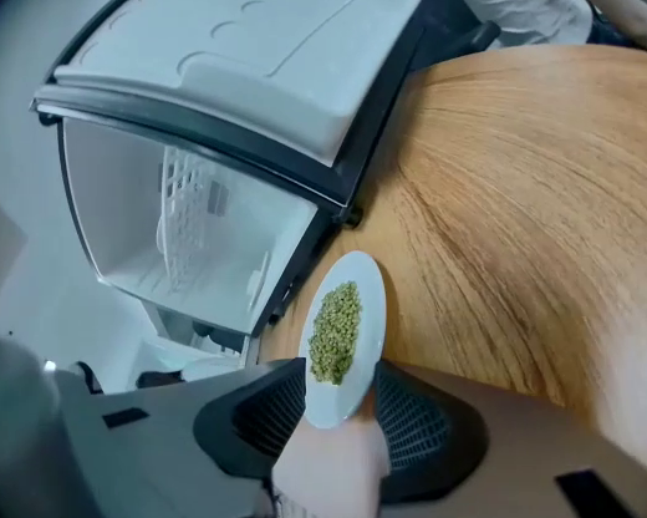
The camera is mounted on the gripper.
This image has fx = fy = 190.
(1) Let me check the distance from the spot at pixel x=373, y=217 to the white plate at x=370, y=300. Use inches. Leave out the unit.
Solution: 3.6
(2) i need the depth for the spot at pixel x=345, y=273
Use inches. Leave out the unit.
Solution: 6.1
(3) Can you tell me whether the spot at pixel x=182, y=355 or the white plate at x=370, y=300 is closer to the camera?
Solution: white plate at x=370, y=300
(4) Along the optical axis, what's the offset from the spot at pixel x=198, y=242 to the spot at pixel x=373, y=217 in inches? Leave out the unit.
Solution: -11.2
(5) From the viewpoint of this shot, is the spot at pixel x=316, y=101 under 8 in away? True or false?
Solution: True.
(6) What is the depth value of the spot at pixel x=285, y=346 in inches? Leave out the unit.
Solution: 12.0
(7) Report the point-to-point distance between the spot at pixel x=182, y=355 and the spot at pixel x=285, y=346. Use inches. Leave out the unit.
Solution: 141.7
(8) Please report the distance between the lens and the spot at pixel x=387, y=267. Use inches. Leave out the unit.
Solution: 5.5
